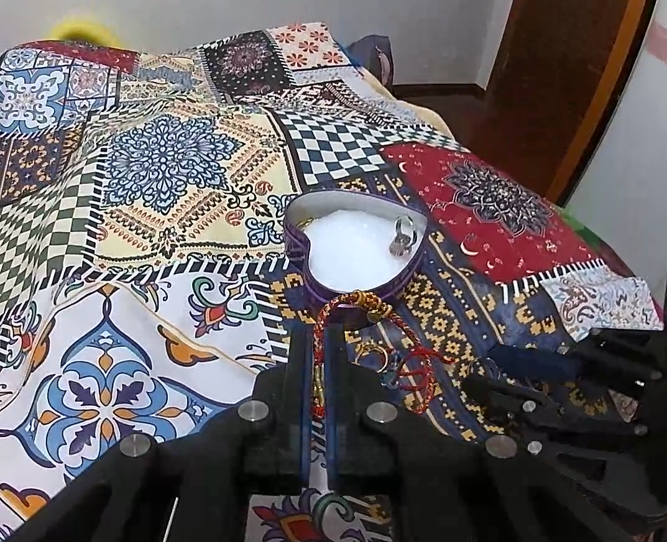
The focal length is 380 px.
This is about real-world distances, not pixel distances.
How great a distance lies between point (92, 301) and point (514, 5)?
2.24m

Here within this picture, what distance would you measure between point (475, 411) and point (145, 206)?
26.7cm

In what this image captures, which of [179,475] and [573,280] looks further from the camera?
[573,280]

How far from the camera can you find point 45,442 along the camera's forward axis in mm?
120

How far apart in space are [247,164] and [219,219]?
6.7 centimetres

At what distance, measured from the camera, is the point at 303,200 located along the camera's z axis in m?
0.27

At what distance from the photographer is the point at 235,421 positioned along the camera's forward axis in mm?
76

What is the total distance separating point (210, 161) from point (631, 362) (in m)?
0.34

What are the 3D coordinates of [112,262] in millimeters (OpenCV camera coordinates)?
(-147, -3, 225)

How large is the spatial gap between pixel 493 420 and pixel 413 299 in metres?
0.10

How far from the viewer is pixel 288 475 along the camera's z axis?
6.8cm

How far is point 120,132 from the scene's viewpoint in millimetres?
314

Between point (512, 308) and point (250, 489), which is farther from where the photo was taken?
point (512, 308)

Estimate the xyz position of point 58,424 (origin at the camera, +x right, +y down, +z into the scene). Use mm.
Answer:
(-120, 72, 127)

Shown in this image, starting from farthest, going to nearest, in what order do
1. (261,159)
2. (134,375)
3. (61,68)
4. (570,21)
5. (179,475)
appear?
(570,21) > (61,68) > (261,159) > (134,375) > (179,475)

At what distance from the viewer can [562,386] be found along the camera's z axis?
0.21 meters

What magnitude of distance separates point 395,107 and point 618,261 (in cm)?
39.0

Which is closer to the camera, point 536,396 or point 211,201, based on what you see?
point 536,396

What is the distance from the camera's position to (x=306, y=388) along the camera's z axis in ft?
0.30

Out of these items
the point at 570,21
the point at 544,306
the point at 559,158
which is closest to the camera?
the point at 544,306

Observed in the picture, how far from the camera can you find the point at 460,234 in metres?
0.29

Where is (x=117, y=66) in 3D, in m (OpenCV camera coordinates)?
(-0.380, -0.354, 0.523)

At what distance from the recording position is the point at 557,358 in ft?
0.62
